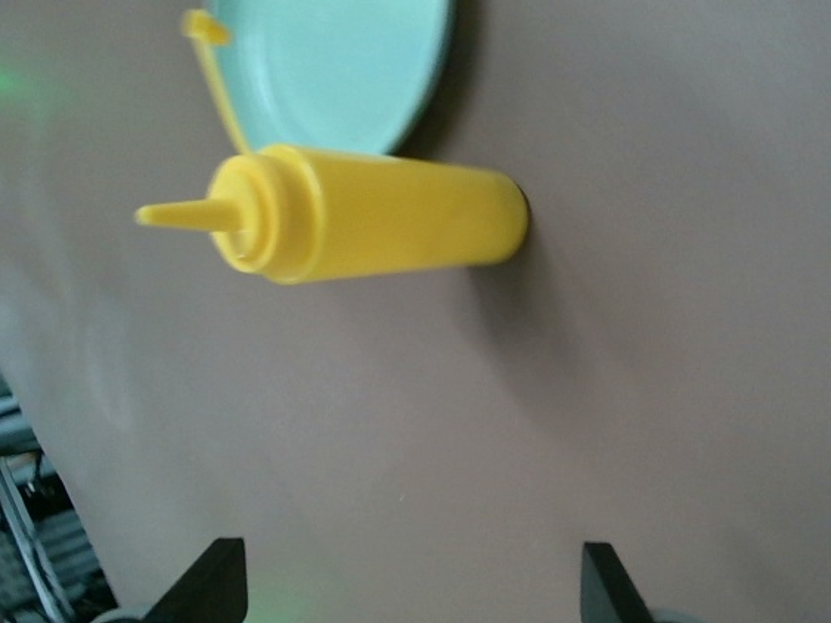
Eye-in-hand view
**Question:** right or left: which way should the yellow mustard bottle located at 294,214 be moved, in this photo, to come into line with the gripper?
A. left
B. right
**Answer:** B.

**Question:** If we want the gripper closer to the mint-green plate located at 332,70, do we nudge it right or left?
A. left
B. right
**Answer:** A.

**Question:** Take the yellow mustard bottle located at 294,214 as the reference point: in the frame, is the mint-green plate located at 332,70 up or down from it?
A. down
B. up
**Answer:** B.

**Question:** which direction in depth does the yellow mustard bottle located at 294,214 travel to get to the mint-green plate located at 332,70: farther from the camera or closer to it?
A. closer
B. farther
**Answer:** B.

